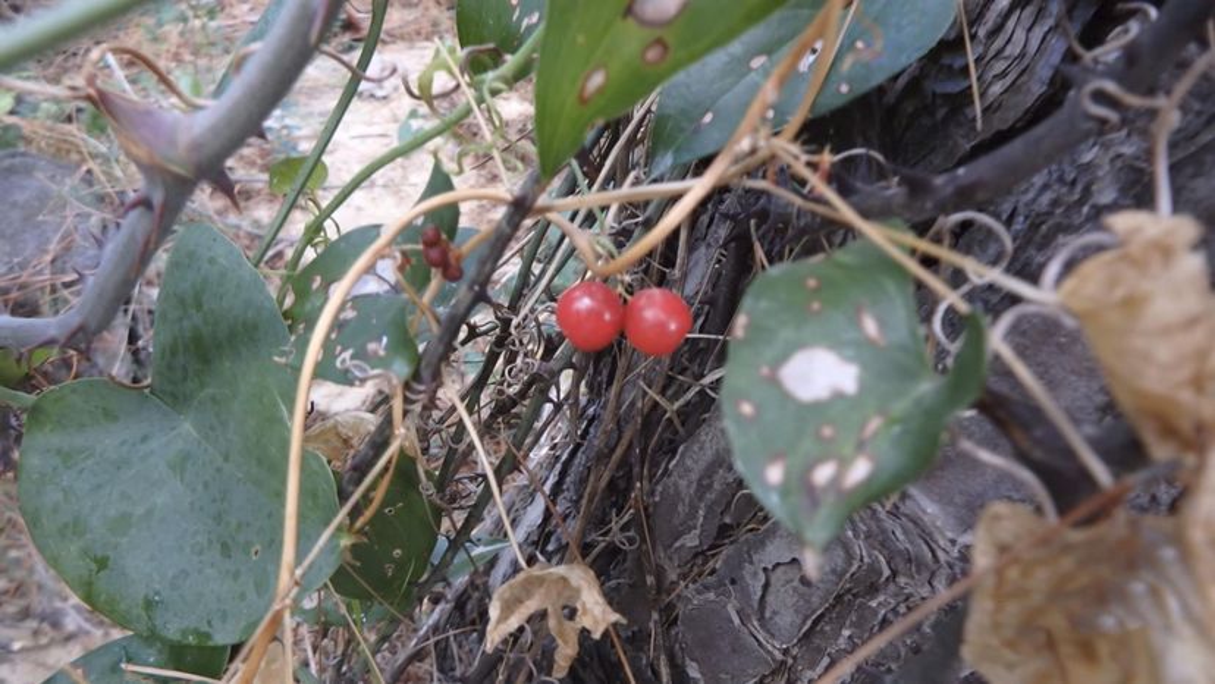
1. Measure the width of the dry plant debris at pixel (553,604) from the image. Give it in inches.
0.7 in
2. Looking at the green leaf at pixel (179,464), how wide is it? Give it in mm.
45 mm
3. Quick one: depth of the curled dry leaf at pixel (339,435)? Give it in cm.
20.5 cm
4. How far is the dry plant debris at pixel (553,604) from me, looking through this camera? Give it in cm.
17.2 cm
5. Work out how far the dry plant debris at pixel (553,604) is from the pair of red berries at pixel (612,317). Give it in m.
0.044 m
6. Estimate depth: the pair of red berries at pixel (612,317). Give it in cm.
15.5 cm
